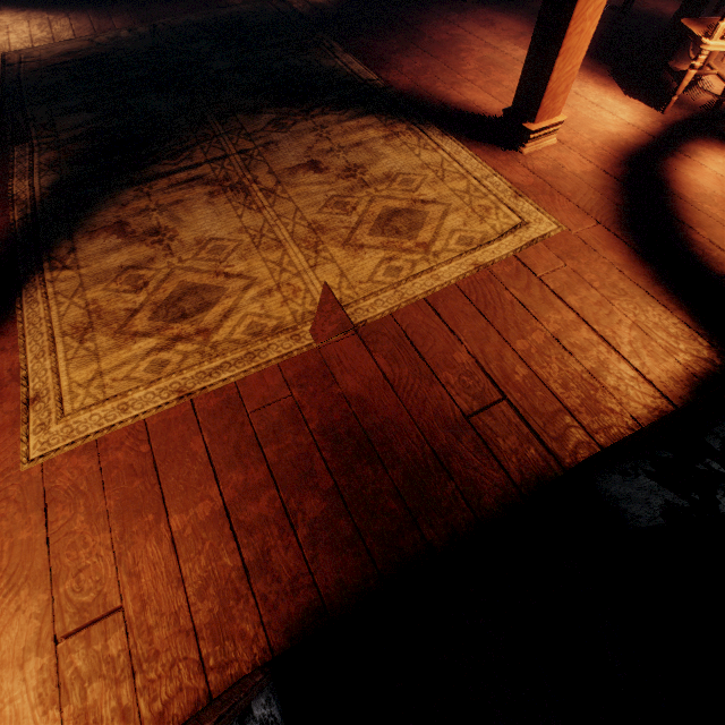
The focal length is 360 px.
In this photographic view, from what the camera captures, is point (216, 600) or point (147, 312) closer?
point (216, 600)

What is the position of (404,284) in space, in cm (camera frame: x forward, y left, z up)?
(232, -27, 50)

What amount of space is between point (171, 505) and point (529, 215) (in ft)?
9.44

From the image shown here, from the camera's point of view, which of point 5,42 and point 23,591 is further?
point 5,42

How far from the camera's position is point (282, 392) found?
1975 mm

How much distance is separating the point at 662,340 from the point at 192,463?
8.73 feet

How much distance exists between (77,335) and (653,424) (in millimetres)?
2870

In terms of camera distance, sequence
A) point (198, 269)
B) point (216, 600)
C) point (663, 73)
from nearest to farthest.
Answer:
point (216, 600)
point (198, 269)
point (663, 73)

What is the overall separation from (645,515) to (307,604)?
1.40 metres

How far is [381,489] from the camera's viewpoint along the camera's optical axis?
1.71 m

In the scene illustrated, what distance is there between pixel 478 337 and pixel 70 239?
2.88 metres

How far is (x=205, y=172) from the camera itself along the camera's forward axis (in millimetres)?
2951

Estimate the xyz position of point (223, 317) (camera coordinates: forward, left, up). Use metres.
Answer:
(2.21, 0.84, 0.27)

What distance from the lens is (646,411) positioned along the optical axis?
1.87 m

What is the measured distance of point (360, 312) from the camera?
7.27 feet

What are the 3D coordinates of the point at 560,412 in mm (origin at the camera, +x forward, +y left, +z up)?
(1881, -1026, -262)

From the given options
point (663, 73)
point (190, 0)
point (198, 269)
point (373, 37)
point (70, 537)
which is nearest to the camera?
point (70, 537)

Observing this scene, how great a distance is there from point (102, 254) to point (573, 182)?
11.6 feet

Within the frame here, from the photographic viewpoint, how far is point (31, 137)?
3.30 m

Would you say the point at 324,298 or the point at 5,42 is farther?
the point at 5,42

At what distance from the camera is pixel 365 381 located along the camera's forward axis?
2.00 meters

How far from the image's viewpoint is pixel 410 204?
2.71 meters

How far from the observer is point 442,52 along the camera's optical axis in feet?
13.4
